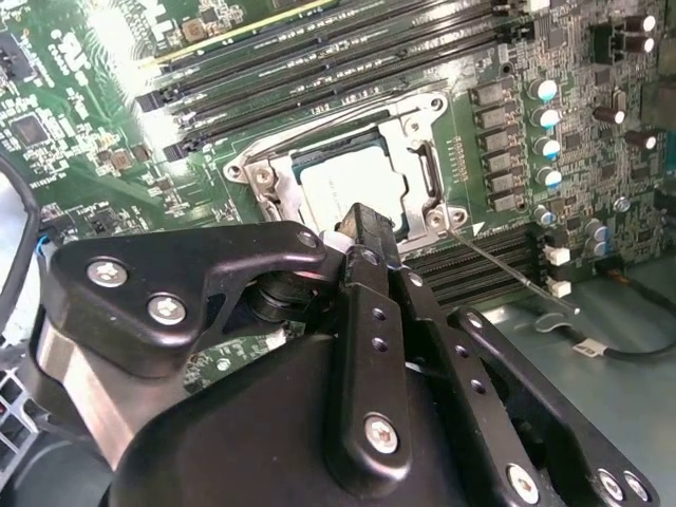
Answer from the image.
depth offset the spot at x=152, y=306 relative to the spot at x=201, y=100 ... -0.105 m
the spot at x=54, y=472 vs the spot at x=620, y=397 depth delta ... 0.063 m
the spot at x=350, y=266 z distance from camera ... 0.116 m
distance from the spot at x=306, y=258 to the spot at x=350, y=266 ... 0.014 m
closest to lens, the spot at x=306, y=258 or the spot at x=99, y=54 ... the spot at x=306, y=258
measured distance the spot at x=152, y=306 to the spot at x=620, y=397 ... 0.193 m
